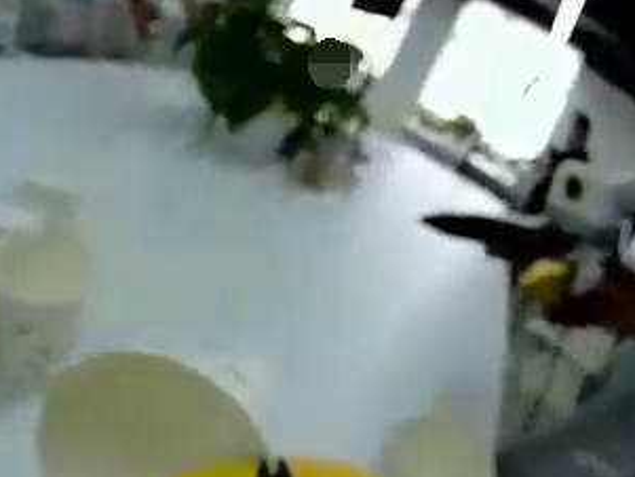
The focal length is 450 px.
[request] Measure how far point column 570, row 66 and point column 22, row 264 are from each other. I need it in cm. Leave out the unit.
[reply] 585.9
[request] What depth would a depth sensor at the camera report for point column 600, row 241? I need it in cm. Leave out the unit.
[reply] 33.7
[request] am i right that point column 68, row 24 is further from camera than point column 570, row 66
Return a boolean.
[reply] False
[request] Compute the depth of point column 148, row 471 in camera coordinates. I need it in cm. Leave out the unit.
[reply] 10.3
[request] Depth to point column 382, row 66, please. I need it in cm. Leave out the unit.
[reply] 543.2
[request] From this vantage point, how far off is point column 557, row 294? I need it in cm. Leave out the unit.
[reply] 29.0
